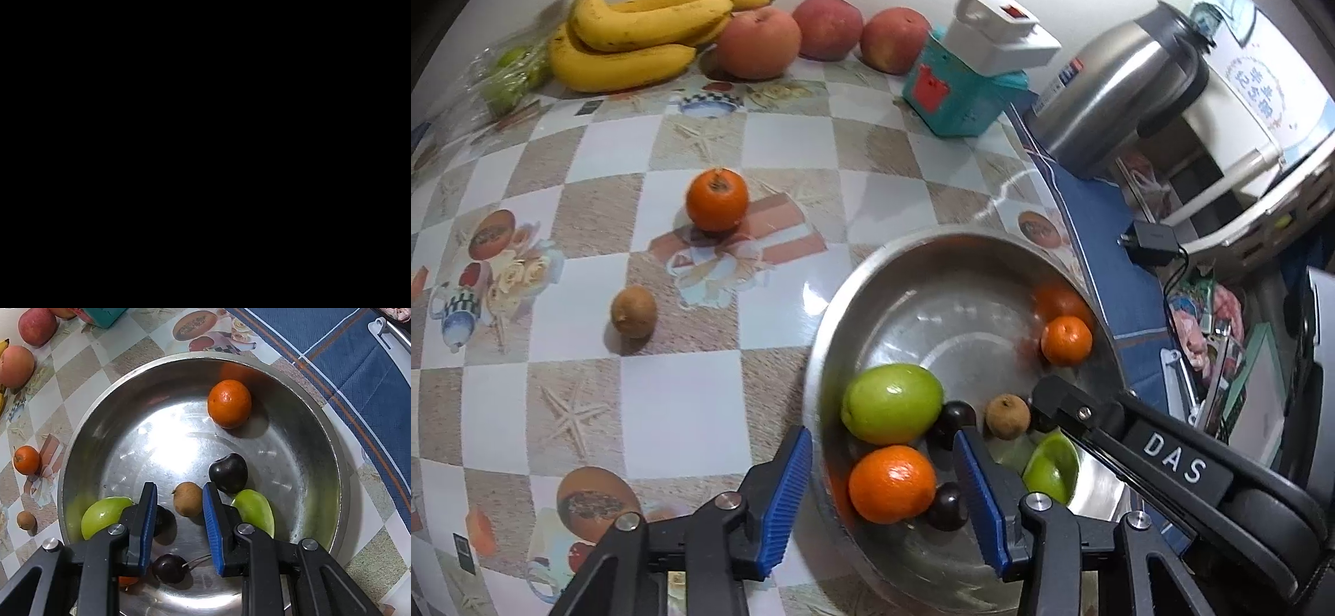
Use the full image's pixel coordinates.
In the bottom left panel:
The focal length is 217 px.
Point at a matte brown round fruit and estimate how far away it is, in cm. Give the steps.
Position in the image: (187, 499)
Opposite edges: (187, 481), (187, 517)
Size in pixels = 517 − 481 = 36 px
Physical size ≈ 2.5 cm
Depth = focal length × physical size / size in pixels = 217 × 2.5 / 36 = 15.1 cm
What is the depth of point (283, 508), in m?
0.144
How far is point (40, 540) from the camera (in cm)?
20.1
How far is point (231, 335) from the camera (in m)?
0.198
